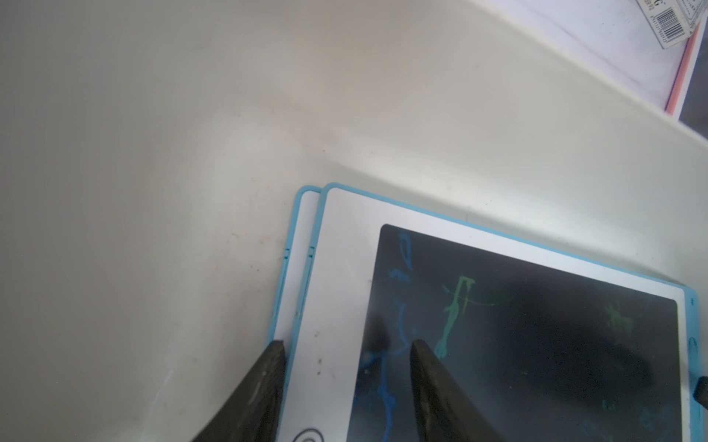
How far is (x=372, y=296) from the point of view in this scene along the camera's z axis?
0.344 feet

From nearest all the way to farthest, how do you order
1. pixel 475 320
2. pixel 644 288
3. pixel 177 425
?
pixel 177 425, pixel 475 320, pixel 644 288

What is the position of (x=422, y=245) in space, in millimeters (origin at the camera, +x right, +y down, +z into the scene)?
(33, 13, 115)

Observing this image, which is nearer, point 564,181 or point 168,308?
point 168,308

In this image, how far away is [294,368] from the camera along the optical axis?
0.303 feet

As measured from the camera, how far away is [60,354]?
0.083 m

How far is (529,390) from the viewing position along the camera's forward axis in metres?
0.124

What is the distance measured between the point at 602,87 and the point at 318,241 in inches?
10.58

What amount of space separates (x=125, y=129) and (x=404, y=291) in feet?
0.421

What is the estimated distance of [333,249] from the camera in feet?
0.336

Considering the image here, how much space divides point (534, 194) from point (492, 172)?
35 millimetres

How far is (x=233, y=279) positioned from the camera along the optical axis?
10.2 cm

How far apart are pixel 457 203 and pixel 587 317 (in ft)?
0.314

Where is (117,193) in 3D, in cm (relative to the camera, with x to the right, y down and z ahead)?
(-8.7, -0.8, 9.3)

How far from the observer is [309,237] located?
0.107m

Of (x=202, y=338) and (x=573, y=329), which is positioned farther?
(x=573, y=329)

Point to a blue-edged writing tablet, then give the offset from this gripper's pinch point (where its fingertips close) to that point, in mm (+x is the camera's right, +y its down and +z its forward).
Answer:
(498, 325), offset (72, 0, 26)

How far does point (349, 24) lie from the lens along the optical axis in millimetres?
135
